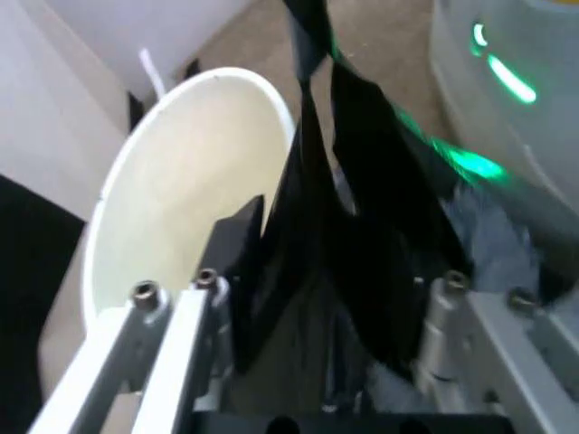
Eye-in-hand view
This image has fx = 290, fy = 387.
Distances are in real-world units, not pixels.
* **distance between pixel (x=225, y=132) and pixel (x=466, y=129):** 32.0 cm
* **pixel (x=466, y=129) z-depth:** 39.3 cm
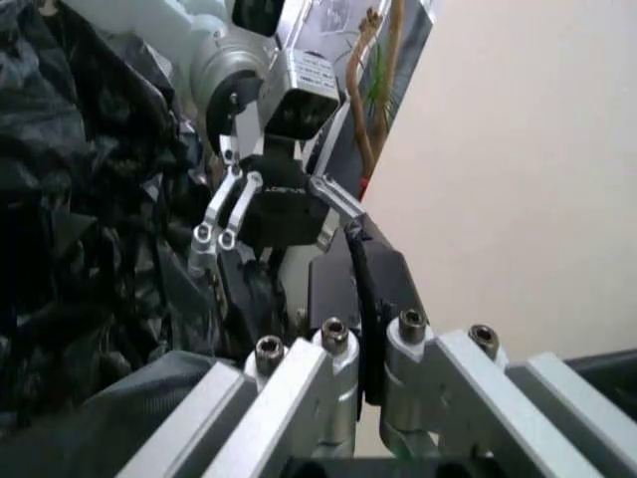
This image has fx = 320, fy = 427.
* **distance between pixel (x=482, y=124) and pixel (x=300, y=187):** 49.2 cm
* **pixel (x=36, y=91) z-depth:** 59.2 cm
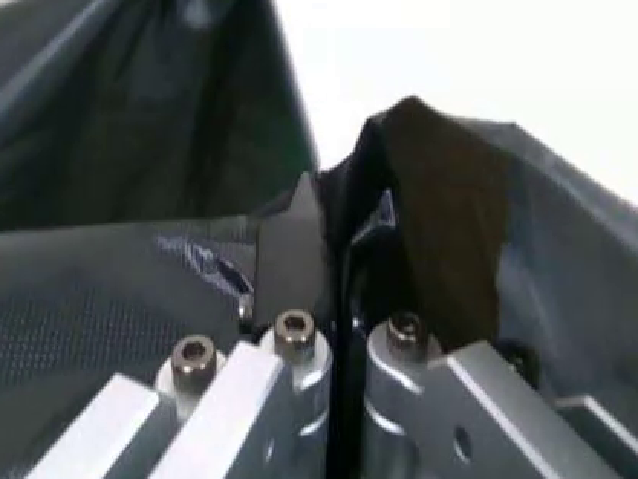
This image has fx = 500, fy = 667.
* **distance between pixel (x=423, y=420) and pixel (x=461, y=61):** 60.5 cm
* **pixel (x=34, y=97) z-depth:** 25.1 cm
